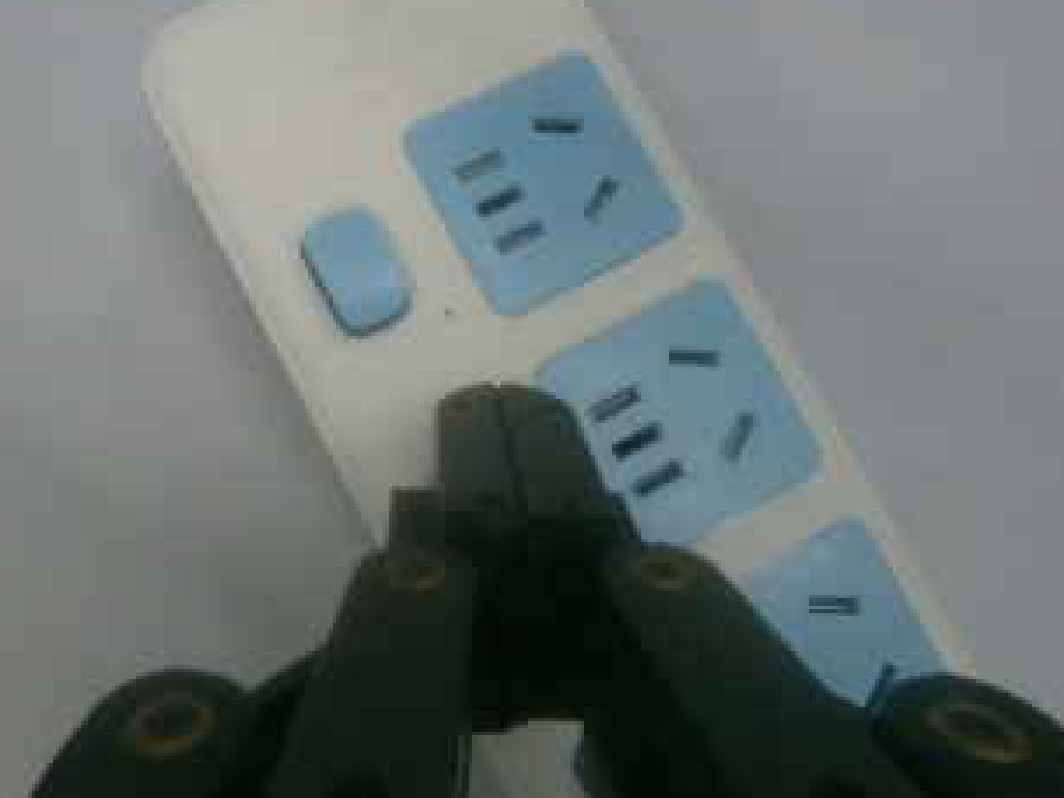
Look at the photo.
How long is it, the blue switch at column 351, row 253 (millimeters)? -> 19
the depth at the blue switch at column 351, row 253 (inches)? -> 4.4
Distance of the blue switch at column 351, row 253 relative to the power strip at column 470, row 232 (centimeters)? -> 1.8
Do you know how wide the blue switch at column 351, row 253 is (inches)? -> 0.5
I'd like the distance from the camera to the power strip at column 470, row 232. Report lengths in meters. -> 0.115
